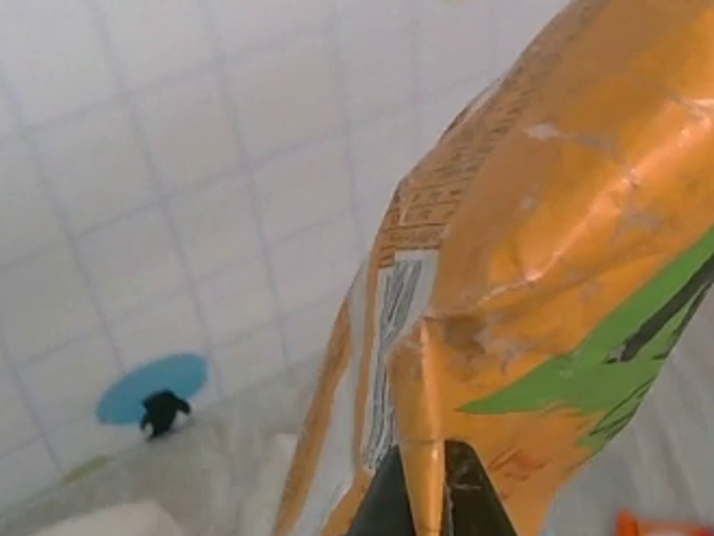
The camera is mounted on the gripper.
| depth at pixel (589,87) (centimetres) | 9.3 |
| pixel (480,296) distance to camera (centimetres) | 8.4 |
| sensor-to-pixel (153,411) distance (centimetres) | 69.7 |
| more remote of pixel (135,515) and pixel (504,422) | pixel (135,515) |
